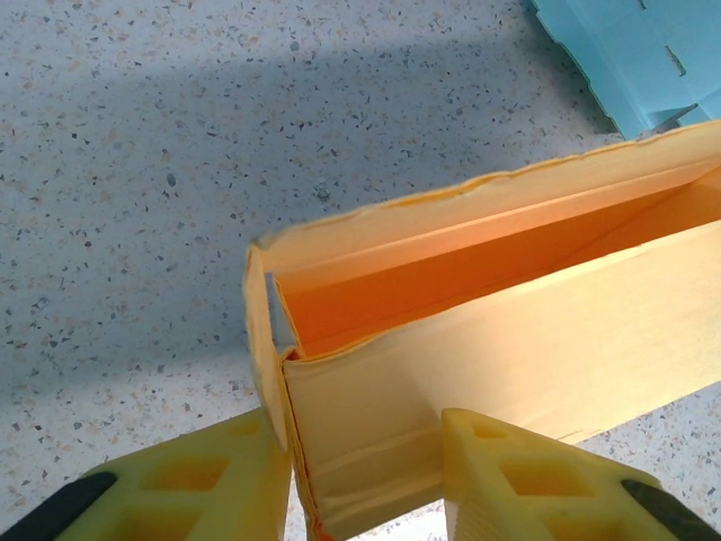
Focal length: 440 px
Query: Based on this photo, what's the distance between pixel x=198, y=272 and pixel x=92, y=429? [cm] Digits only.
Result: 7.1
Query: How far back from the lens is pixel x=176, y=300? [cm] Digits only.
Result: 17.8
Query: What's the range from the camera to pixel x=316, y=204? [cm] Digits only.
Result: 19.6
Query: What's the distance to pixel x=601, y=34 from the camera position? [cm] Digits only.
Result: 24.5
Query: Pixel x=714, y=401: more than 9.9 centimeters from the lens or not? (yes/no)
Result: Yes
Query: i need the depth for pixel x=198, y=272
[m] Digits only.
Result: 0.181
